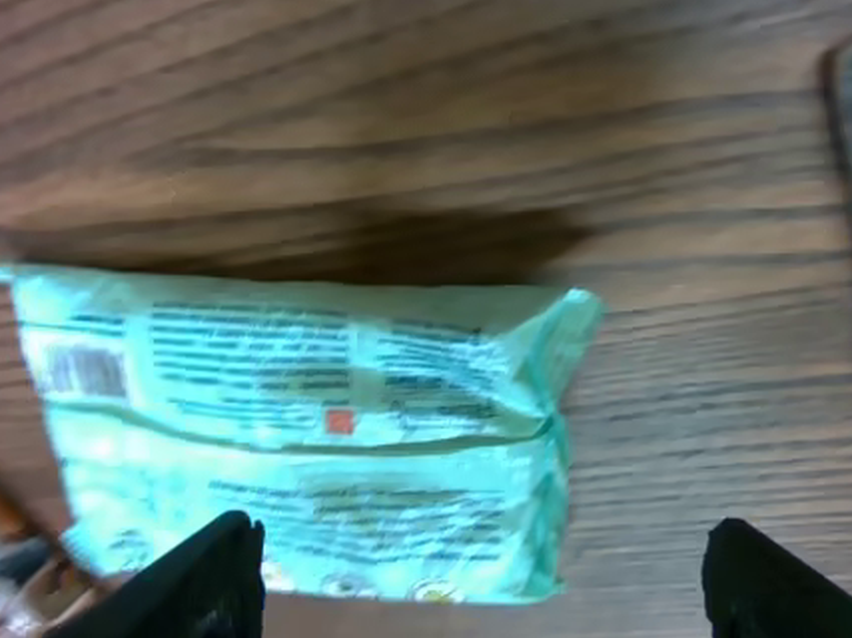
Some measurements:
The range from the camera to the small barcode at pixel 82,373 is 13.4 cm.
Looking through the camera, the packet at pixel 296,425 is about 12.8 cm away.
